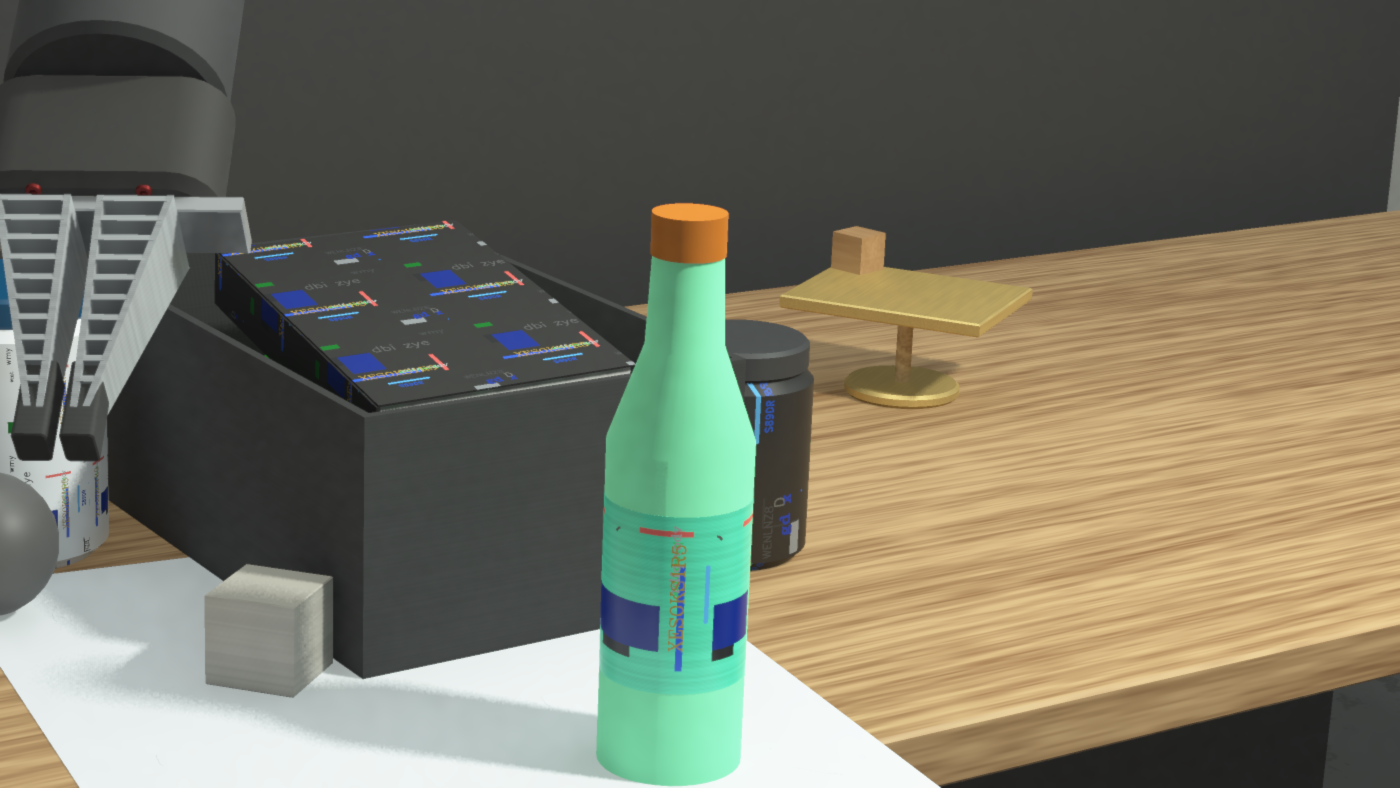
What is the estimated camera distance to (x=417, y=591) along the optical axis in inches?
49.13

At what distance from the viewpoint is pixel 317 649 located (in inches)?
48.78

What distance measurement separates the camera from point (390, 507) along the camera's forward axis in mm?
1229

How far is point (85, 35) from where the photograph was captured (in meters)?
0.89

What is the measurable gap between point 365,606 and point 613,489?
0.16 m

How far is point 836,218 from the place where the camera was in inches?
79.97

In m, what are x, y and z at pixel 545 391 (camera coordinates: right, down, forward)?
(-0.068, -0.001, 1.260)

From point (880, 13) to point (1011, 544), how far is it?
65.5 centimetres

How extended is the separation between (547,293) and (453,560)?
0.19 metres

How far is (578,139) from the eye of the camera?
189.6 centimetres

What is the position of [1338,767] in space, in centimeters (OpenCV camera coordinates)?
(61.9, 36.2, 275.7)

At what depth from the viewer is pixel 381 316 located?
53.05 inches

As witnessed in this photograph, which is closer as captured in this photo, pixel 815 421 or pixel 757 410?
pixel 757 410

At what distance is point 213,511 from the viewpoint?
4.432 ft

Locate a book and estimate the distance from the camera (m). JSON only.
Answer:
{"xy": [406, 317], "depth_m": 1.349}

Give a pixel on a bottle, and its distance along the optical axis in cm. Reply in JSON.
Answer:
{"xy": [677, 526], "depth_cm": 111.7}

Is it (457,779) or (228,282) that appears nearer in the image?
(457,779)

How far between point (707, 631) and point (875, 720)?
4.90 inches
